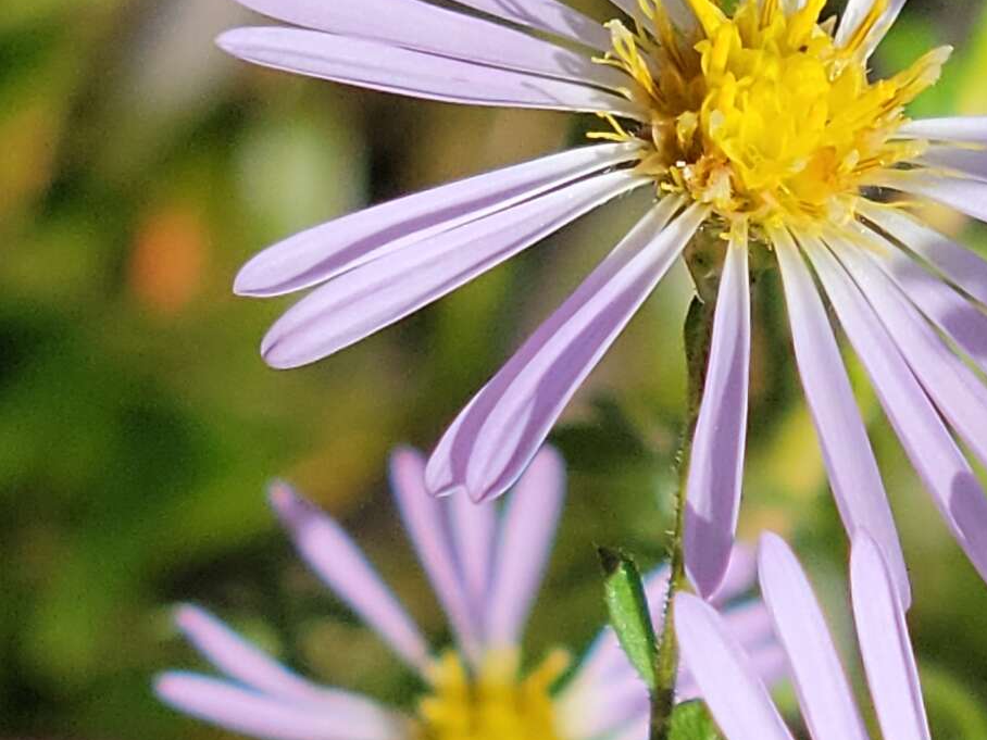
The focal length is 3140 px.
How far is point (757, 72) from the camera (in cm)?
11.3
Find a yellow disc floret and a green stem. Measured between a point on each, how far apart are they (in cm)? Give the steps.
Yellow disc floret: pixel (764, 95), depth: about 11.1 cm
Green stem: pixel (675, 571), depth: about 9.7 cm
Gap across the image: about 1.7 cm
Depth gap = 11.1 - 9.7 = 1.4 cm
Total distance = sqrt(gap across the image^2 + depth gap^2) = sqrt(1.7^2 + 1.4^2) = 2.2 cm
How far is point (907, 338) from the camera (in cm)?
11.0
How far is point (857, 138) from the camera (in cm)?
11.6
